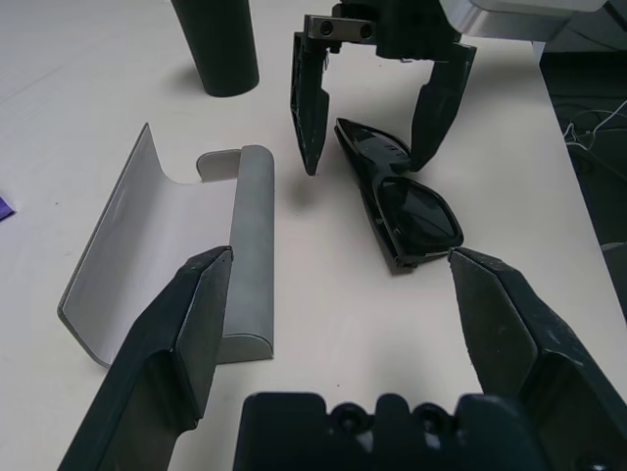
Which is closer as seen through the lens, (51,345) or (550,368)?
(550,368)

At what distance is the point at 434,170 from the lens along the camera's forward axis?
27.0 centimetres

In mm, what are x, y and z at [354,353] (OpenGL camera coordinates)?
(19, -55, -181)

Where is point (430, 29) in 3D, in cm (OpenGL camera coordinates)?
(5.7, 10.2, -18.9)

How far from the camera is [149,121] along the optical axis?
0.375m

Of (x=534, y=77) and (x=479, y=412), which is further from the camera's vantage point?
(x=534, y=77)

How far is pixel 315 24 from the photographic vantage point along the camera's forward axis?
17.9 cm

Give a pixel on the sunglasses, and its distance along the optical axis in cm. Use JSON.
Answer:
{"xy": [401, 201], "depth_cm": 23.1}

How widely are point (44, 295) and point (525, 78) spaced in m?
0.418

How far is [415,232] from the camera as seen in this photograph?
0.215m

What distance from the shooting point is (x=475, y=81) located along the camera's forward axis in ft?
1.168

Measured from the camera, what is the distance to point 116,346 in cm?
19.2

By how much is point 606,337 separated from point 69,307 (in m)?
0.236

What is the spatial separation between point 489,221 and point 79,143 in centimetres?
35.8

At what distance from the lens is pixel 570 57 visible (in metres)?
1.859

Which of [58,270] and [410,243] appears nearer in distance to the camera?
[410,243]

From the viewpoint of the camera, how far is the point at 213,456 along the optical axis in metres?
0.156

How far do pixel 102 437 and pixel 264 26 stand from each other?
1.926ft
